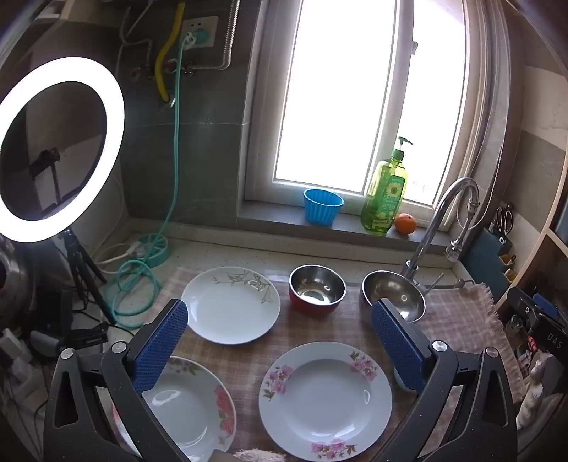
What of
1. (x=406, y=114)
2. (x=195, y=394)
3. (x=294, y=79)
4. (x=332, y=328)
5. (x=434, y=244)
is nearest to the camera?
(x=195, y=394)

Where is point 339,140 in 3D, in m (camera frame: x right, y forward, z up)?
(0.174, 0.587, 0.283)

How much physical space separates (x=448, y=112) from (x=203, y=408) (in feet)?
3.344

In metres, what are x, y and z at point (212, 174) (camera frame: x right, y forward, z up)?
(-0.164, 0.498, 0.149)

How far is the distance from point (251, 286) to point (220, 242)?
20.7 centimetres

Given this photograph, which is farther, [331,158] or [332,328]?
[331,158]

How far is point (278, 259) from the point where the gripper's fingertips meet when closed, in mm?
447

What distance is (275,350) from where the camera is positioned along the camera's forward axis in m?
0.327

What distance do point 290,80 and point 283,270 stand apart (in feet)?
1.699

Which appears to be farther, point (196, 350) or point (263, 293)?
point (263, 293)

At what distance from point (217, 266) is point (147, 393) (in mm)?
348

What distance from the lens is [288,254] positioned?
1.964 feet

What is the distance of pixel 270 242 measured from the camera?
0.587 meters

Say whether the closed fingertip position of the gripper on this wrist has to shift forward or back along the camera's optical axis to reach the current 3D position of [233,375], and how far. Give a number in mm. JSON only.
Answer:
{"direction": "forward", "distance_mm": 150}

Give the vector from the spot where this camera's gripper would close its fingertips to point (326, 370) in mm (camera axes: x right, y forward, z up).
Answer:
(74, 164, -179)

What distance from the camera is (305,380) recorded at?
0.279 metres

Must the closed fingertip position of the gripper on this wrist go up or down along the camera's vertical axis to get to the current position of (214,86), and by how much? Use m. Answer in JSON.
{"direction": "up", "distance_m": 0.359}

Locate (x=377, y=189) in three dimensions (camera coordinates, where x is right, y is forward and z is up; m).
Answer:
(0.263, 0.543, 0.127)

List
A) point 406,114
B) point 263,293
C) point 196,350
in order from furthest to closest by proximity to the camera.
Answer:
point 406,114
point 263,293
point 196,350

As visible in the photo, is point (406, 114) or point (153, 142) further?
point (406, 114)

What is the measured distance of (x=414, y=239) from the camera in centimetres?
60.7

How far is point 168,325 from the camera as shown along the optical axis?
8.8cm

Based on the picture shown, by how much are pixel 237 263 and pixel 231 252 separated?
0.152ft

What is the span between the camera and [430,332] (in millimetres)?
372

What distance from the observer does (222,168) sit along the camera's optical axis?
49.0cm

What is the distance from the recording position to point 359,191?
2.196 feet

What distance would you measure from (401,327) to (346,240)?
1.754ft
